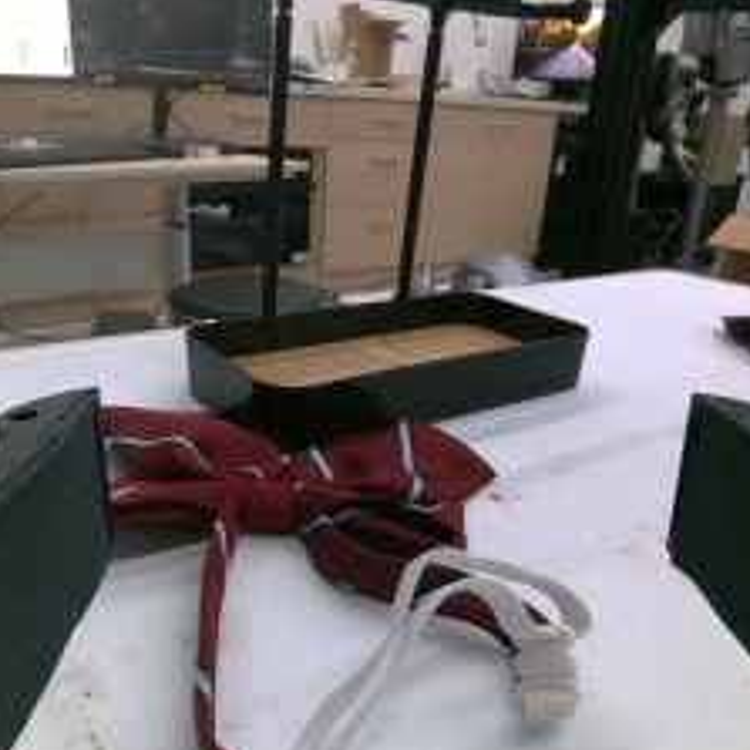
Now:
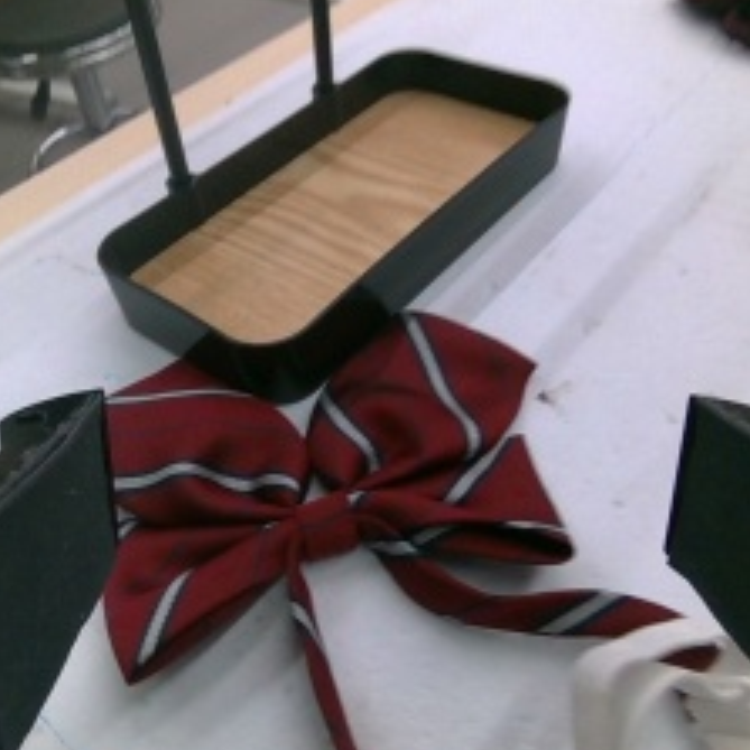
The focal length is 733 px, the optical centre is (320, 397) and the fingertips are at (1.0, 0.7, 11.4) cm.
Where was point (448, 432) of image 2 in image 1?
[397, 474]
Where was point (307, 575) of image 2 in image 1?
[242, 539]
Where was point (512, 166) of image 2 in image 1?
[525, 366]
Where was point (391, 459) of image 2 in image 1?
[343, 477]
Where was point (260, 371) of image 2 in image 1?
[270, 425]
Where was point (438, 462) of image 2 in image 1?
[380, 488]
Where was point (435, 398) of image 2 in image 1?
[399, 461]
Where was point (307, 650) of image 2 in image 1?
[208, 558]
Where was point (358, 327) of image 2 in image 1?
[358, 421]
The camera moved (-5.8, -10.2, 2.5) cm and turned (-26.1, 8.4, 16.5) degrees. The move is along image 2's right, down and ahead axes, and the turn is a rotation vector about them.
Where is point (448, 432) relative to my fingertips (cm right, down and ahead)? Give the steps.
Match in image 1: (397, 474)
Lens distortion: small
With the camera's turn undone = (397, 474) rotated by (26.1, -8.4, -16.5) degrees = (259, 122)
Disparity in y = 122 - 432 = -310 px
Pixels from centre = 122 - 397 = -275 px
Depth = (focal length * move down - pixels from centre * move ahead) / disparity = (733 * (-10.2) - (-275) * 2.5) / (-310) = (-7476.6 - (-687.5)) / (-310) = -6789.1 / (-310) = 21.9 cm
Right of the camera = (x - centre x) * depth / focal length = (448 - 320) * 21.9 / 733 = 3.8 cm
Down from the camera = (y - centre y) * depth / focal length = (432 - 397) * 21.9 / 733 = 1.0 cm
Offset = (right, down, depth) - fingertips = (3.8, 1.0, 21.9) - (1.0, 0.7, 11.4) = (2.8, 0.3, 10.5) cm
Between the fingers? no
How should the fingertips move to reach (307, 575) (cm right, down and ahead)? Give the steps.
Match in image 1: (242, 539)
Lens distortion: small
With the camera's turn undone = (242, 539) rotated by (26.1, -8.4, -16.5) degrees = (125, 236)
Disparity in y = 236 - 575 = -339 px
Pixels from centre = 236 - 397 = -161 px
Depth = (focal length * move down - pixels from centre * move ahead) / disparity = (733 * (-10.2) - (-161) * 2.5) / (-339) = (-7476.6 - (-402.5)) / (-339) = -7074.1 / (-339) = 20.9 cm
Right of the camera = (x - centre x) * depth / focal length = (307 - 320) * 20.9 / 733 = -0.4 cm
Down from the camera = (y - centre y) * depth / focal length = (575 - 397) * 20.9 / 733 = 5.1 cm
Offset = (right, down, depth) - fingertips = (-0.4, 5.1, 20.9) - (1.0, 0.7, 11.4) = (-1.4, 4.4, 9.5) cm
Between the fingers? no
